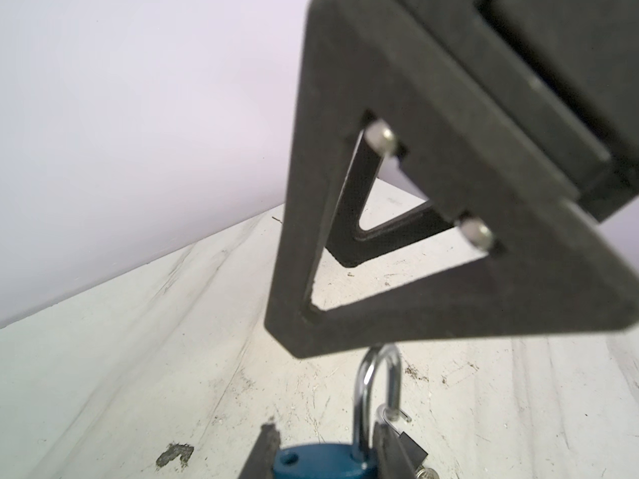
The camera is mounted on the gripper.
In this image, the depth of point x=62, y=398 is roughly 35.2 cm.
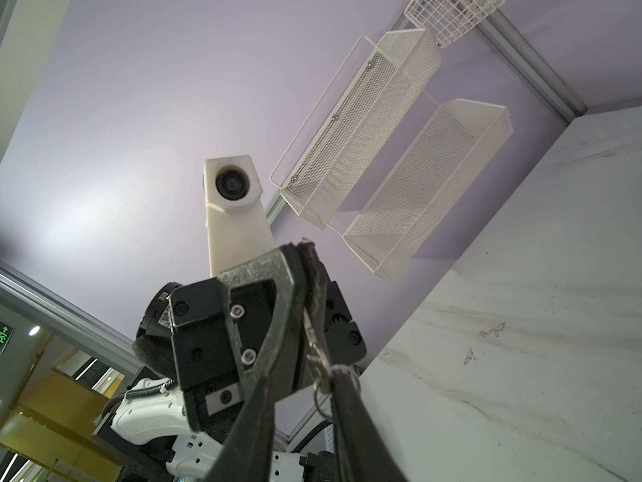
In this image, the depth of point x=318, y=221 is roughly 48.3 cm.
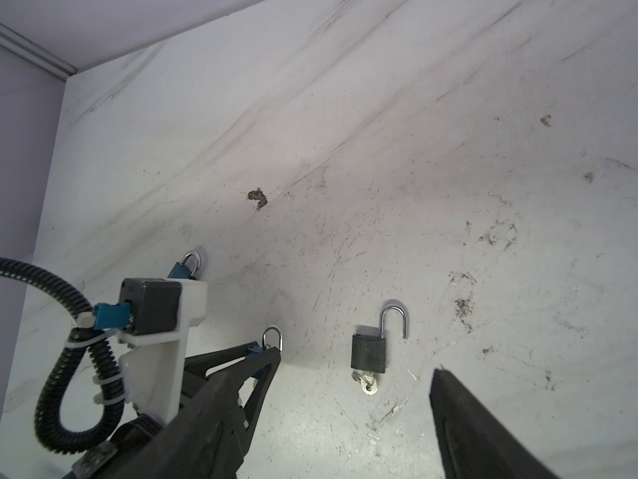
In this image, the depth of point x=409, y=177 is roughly 26.6 cm.
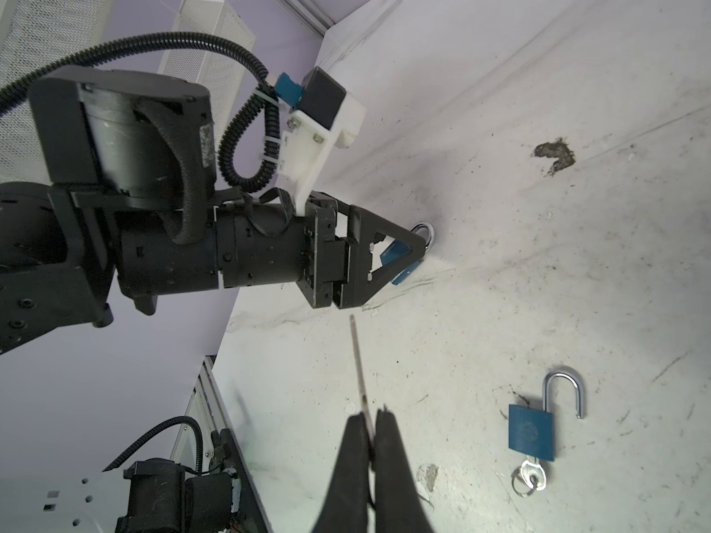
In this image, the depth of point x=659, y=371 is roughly 15.0 cm.
